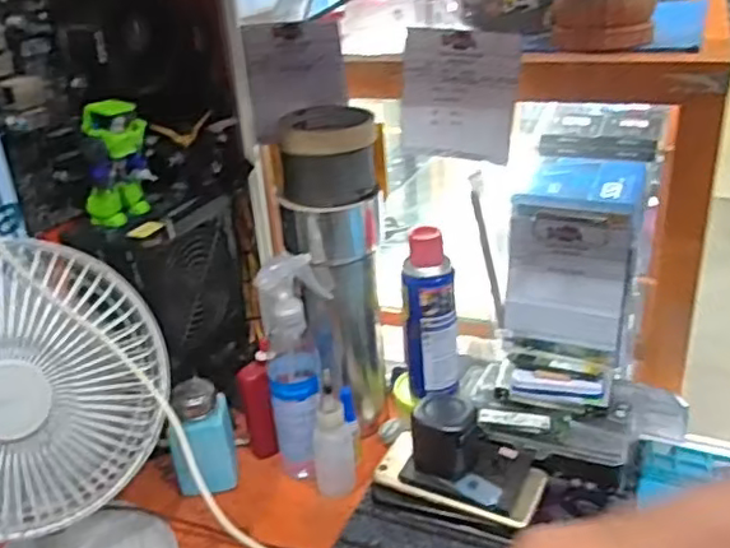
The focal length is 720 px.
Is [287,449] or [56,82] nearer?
[56,82]

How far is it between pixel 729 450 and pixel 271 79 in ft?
1.82

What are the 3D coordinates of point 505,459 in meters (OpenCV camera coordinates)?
(0.125, 0.165, 0.639)

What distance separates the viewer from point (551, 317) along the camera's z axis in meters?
0.64

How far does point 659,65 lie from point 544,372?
0.909 ft

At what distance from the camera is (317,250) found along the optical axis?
2.124 ft

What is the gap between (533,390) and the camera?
0.65 m

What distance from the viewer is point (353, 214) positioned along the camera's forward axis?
0.65m

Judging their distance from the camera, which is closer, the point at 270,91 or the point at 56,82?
the point at 56,82

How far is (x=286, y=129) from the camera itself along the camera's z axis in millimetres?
623

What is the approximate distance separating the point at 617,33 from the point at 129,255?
0.45m

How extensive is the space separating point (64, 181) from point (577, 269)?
45.0 cm

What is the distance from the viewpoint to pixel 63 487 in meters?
0.49

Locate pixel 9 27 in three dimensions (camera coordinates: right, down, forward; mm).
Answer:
(-272, -189, 556)

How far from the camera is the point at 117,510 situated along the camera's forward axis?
0.61m

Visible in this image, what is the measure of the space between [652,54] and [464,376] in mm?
343

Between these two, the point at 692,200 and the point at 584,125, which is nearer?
the point at 692,200

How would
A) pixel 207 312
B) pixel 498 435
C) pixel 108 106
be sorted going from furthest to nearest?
pixel 207 312 → pixel 498 435 → pixel 108 106

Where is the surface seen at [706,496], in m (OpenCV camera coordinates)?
(0.075, 0.049, 0.156)

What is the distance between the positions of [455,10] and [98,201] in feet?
1.33

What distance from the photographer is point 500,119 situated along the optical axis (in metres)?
0.61

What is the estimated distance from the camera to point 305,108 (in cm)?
66.3

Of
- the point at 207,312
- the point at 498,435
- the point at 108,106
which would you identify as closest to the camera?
the point at 108,106
